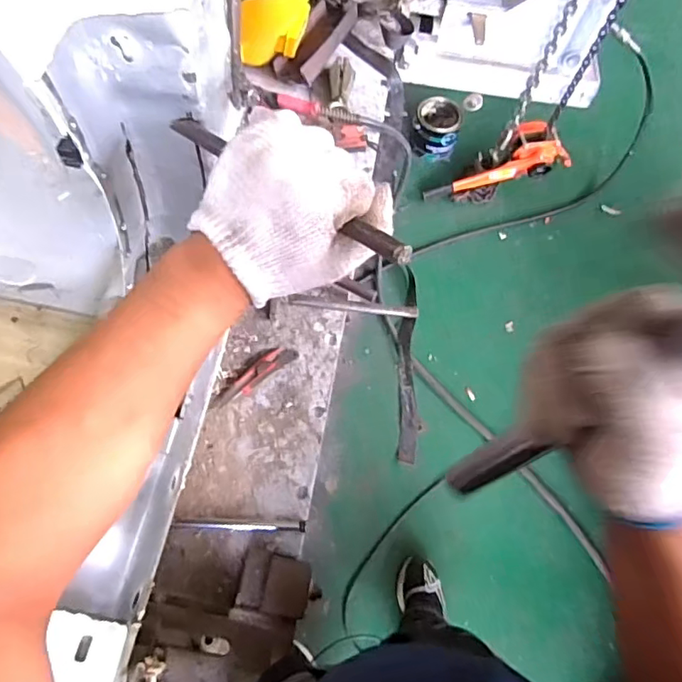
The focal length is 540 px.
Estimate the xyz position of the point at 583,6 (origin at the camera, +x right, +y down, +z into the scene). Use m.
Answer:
(0.653, -0.900, 1.411)

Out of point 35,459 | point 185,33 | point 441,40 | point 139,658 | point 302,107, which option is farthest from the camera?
point 441,40

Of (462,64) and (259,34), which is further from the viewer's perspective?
(462,64)

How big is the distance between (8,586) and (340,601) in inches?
48.51

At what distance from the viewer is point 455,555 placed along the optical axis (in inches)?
59.48

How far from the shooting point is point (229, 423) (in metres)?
1.01

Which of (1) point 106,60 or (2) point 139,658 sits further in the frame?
(2) point 139,658

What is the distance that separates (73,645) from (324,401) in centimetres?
61.7

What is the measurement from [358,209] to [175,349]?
137 mm

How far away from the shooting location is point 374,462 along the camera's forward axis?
153.0cm

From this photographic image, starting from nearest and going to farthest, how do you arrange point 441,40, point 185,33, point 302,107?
point 185,33 → point 302,107 → point 441,40

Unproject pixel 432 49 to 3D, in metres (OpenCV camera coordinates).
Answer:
(0.269, -0.858, 1.543)

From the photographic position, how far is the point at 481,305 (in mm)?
1705

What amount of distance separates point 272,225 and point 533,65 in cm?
156.9

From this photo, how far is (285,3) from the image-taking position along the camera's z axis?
119.2cm

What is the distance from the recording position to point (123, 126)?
1.358 feet

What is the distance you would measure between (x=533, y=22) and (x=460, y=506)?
1347mm

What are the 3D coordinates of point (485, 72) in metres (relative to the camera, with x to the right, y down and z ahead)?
(0.438, -0.815, 1.598)

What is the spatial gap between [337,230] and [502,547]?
4.500 feet

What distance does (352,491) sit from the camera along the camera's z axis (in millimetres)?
1494

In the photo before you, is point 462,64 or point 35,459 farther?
point 462,64

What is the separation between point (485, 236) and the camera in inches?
70.26

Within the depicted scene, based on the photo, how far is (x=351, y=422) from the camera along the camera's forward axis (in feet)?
5.16
